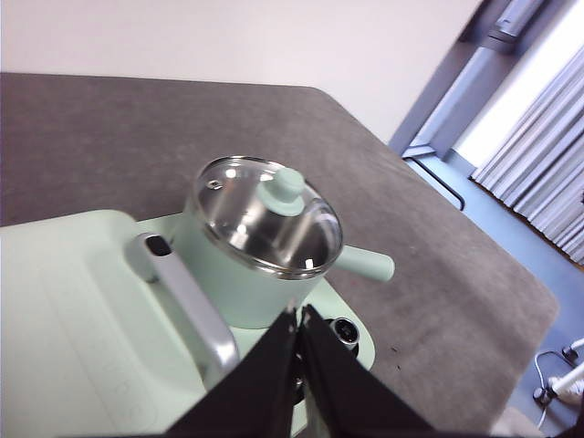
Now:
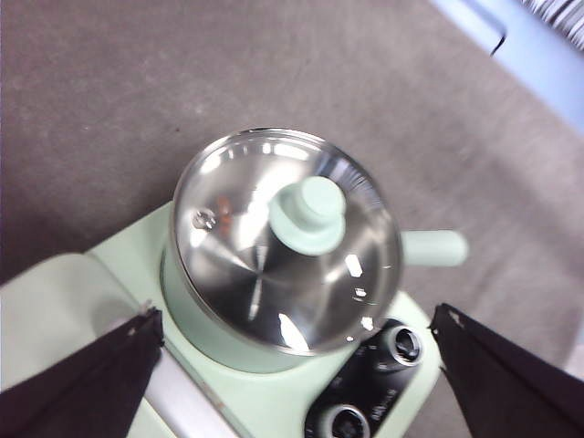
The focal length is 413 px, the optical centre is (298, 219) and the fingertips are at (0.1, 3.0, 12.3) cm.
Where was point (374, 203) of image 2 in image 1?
[323, 204]
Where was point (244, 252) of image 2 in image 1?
[238, 207]
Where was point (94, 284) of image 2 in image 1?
[128, 228]
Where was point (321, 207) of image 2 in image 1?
[291, 182]
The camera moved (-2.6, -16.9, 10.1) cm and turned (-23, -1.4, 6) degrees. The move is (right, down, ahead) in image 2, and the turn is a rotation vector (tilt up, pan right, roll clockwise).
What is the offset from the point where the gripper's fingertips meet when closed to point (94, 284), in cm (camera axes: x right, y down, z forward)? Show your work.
Same point in image 1: (128, 228)
Lens distortion: small
Corrected for the turn = (128, 228) rotated by (23, 1.4, -6) degrees = (122, 74)
Disparity in y = 74 − 284 = -210 px
Pixels from centre = 74 − 219 = -145 px
Depth = (focal length × move down − pixels from centre × move ahead) / disparity = (413 × (-16.9) − (-145) × 10.1) / (-210) = (-6979.7 − (-1464.5)) / (-210) = -5515.2 / (-210) = 26.3 cm
Right of the camera = (x − centre x) × depth / focal length = (94 − 298) × 26.3 / 413 = -13.0 cm
Down from the camera = (y − centre y) × depth / focal length = (284 − 219) × 26.3 / 413 = 4.1 cm
From the fingertips = (right, down, depth) − fingertips = (-13.0, 4.1, 26.3) − (0.1, 3.0, 12.3) = (-13.1, 1.1, 14.0) cm
Between the fingers? no
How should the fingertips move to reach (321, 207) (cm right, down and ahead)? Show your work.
Same point in image 1: (291, 182)
Lens distortion: small
Corrected for the turn = (291, 182) rotated by (23, 1.4, -6) degrees = (287, -1)
Disparity in y = -1 − 207 = -208 px
Pixels from centre = -1 − 219 = -220 px
Depth = (focal length × move down − pixels from centre × move ahead) / disparity = (413 × (-16.9) − (-220) × 10.1) / (-208) = (-6979.7 − (-2222)) / (-208) = -4757.7 / (-208) = 22.9 cm
Right of the camera = (x − centre x) × depth / focal length = (321 − 298) × 22.9 / 413 = 1.3 cm
Down from the camera = (y − centre y) × depth / focal length = (207 − 219) × 22.9 / 413 = -0.7 cm
From the fingertips = (right, down, depth) − fingertips = (1.3, -0.7, 22.9) − (0.1, 3.0, 12.3) = (1.2, -3.7, 10.6) cm
Between the fingers? no
